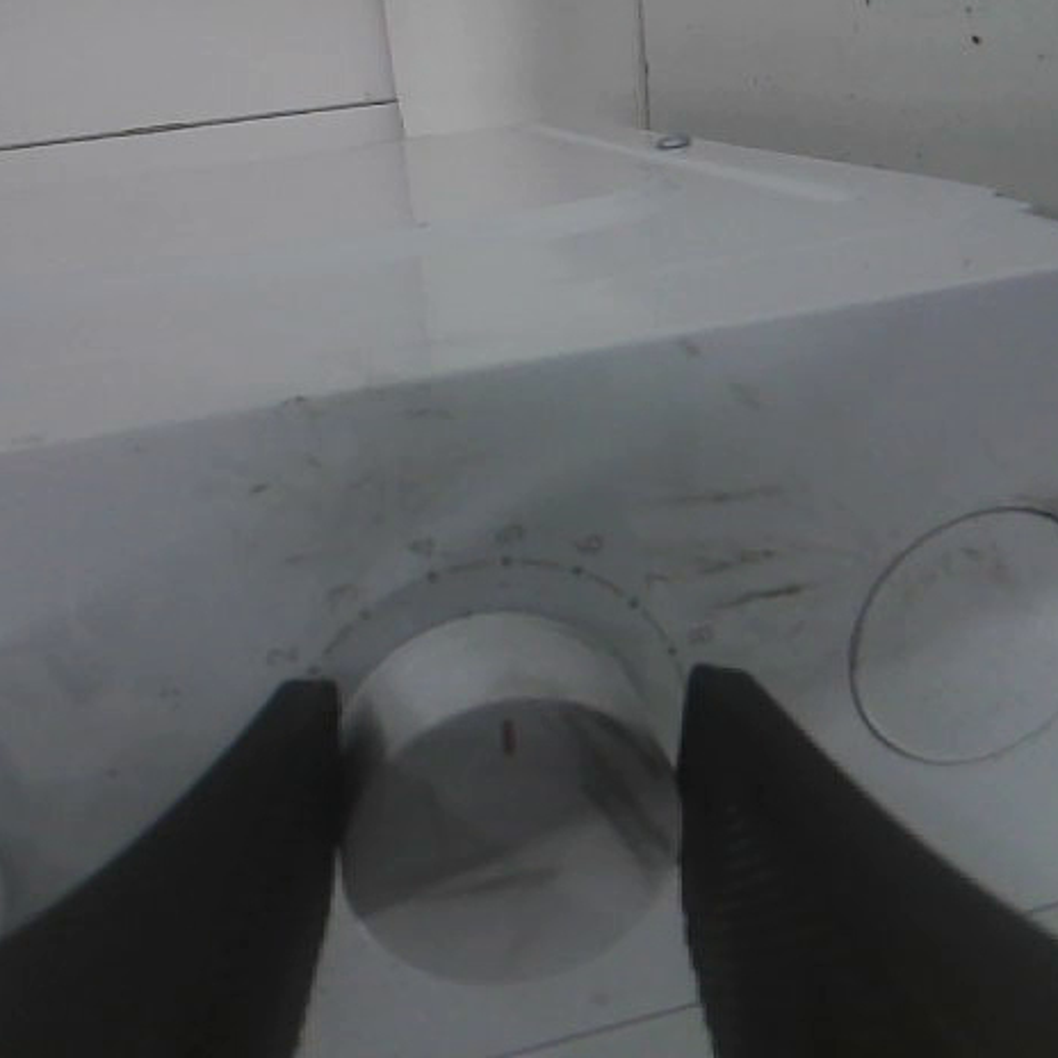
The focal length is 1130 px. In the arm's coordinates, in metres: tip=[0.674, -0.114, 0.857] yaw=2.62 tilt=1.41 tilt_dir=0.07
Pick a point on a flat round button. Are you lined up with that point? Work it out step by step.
Flat round button: pixel (977, 637)
Where the gripper would land if lowered straight down: (505, 762)
Gap right in the picture ≈ -0.009 m, ignoring height (the point only appears right of the landing spot because of the viewpoint)
Gap up in the picture ≈ -0.012 m, ignoring height (the point only appears above the landing spot because of the viewpoint)
Picture right, in the arm's axes = (cos(yaw), sin(yaw)) = (cos(2.62), sin(2.62)) = (-0.867, 0.498)
Picture up, in the arm's axes = (-sin(yaw), cos(yaw)) = (-0.498, -0.867)
Move = gap right × picture right + gap up × picture up = -0.009 × (-0.867, 0.498) + (-0.012) × (-0.498, -0.867) = (0.014, 0.006) m
Goal = tip + move = (0.674, -0.114) + (0.014, 0.006) = (0.688, -0.108) m
Length of the move = √(0.014² + 0.006²) = 0.015 m
Lined up (within 0.02 m)? 0.015 < 0.02, so yes
